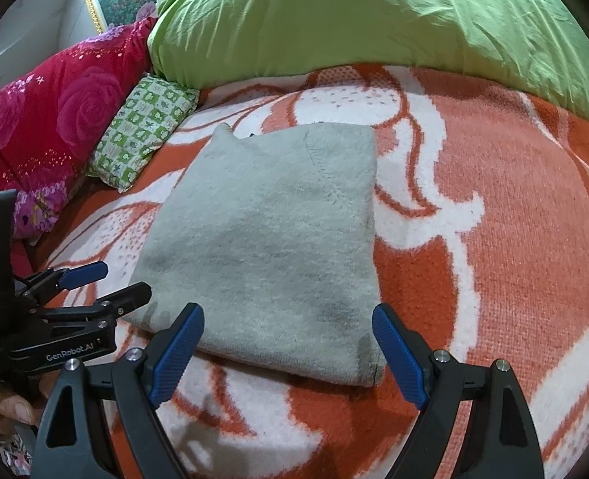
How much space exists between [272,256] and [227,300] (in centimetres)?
5.1

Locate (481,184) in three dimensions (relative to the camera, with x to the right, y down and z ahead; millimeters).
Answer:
(226, -66, 219)

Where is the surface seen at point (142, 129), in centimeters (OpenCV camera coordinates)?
(-43.9, -32.2, 54.3)

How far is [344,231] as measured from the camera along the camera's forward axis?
190mm

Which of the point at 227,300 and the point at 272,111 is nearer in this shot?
the point at 227,300

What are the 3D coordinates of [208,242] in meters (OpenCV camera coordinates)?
(-0.078, 0.003, 0.209)

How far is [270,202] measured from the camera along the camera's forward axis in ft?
0.71

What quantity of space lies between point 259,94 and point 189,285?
534mm

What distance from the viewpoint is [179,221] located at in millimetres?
234

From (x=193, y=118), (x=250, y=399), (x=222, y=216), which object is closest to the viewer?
(x=250, y=399)

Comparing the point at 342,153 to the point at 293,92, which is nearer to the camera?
the point at 342,153

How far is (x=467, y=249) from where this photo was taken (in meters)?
0.19

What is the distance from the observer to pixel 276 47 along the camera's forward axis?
408mm

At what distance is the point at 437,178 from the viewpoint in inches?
9.87

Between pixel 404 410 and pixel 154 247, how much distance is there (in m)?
0.28

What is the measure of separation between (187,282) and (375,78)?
46.9cm

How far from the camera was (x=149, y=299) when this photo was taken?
195 mm

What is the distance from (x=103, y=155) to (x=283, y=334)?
2.327 ft

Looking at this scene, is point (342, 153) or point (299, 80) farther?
point (299, 80)

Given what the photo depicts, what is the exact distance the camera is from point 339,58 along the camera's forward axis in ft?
1.26

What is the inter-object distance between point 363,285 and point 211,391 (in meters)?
0.16

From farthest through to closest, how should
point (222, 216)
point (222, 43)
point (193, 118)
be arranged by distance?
point (193, 118)
point (222, 43)
point (222, 216)

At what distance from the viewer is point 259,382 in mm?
172
